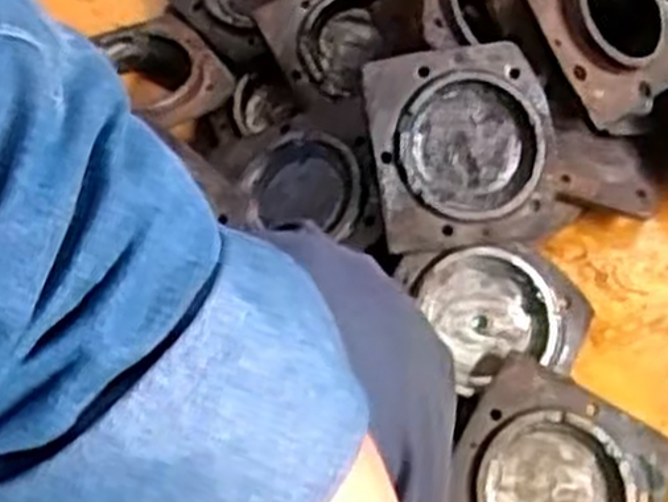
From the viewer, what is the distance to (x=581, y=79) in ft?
3.009

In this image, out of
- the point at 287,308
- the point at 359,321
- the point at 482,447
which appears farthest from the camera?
the point at 482,447

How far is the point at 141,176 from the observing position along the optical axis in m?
0.278

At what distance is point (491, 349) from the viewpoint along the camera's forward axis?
886 millimetres

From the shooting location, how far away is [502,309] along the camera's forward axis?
2.920ft

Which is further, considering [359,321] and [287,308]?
[359,321]

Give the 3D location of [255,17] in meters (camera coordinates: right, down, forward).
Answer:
(-0.081, -0.241, 1.069)

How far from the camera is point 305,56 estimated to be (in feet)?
3.399

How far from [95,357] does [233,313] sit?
0.038 metres

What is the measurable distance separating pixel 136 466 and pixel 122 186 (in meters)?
0.071

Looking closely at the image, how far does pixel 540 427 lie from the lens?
0.853m

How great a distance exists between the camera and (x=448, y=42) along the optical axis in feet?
3.012

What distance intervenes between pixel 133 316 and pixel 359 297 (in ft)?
0.382

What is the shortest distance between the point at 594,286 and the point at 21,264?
80.0 cm

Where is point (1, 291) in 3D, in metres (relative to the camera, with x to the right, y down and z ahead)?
(-0.076, 0.009, 0.240)

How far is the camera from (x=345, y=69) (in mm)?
1050

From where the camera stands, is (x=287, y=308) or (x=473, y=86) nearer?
(x=287, y=308)

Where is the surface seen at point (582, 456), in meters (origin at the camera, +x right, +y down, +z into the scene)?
(0.192, 0.157, 0.851)

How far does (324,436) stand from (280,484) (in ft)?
0.059

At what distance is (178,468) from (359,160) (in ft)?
2.166

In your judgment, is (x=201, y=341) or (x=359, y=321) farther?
(x=359, y=321)

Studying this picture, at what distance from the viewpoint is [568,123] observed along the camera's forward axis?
0.996 m

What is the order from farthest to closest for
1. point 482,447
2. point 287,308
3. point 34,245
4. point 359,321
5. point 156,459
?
point 482,447
point 359,321
point 287,308
point 156,459
point 34,245
